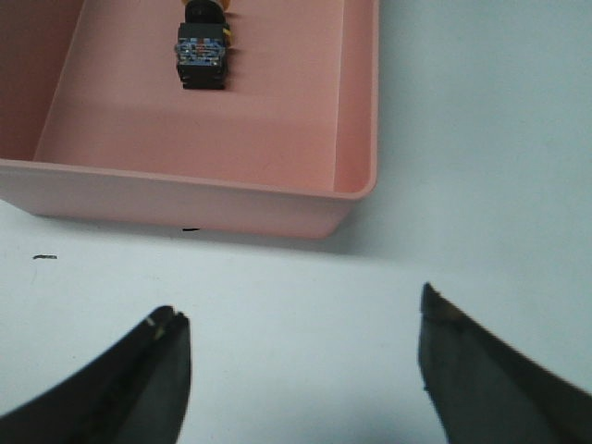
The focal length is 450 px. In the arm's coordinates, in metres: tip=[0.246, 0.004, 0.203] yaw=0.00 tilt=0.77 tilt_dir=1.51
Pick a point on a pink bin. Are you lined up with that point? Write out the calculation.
Pink bin: pixel (356, 139)
Spot straight below the gripper: (287, 382)
Offset right in the picture: about 0.042 m
Offset up in the picture: about 0.134 m
Picture right, in the arm's axes = (cos(yaw), sin(yaw)) = (cos(0.00), sin(0.00)) = (1.000, 0.000)
Picture up, in the arm's axes = (-sin(yaw), cos(yaw)) = (0.000, 1.000)
Move = offset right * picture right + offset up * picture up = 0.042 * (1.000, 0.000) + 0.134 * (0.000, 1.000) = (0.042, 0.134) m
Target = tip + move = (0.246, 0.004) + (0.042, 0.134) = (0.288, 0.138) m
Length of the move = sqrt(0.042^2 + 0.134^2) = 0.140 m
Lined up (within 0.02 m)? 0.140 >= 0.02, so no
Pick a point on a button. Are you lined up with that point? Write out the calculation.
Button: pixel (204, 48)
Spot straight below the gripper: (287, 382)
Offset right in the picture: about -0.061 m
Offset up in the picture: about 0.232 m
Picture right, in the arm's axes = (cos(yaw), sin(yaw)) = (cos(0.00), sin(0.00)) = (1.000, 0.000)
Picture up, in the arm's axes = (-sin(yaw), cos(yaw)) = (0.000, 1.000)
Move = offset right * picture right + offset up * picture up = -0.061 * (1.000, 0.000) + 0.232 * (0.000, 1.000) = (-0.061, 0.232) m
Target = tip + move = (0.246, 0.004) + (-0.061, 0.232) = (0.185, 0.236) m
Length of the move = sqrt((-0.061)^2 + 0.232^2) = 0.240 m
Lined up (within 0.02 m)? 0.240 >= 0.02, so no
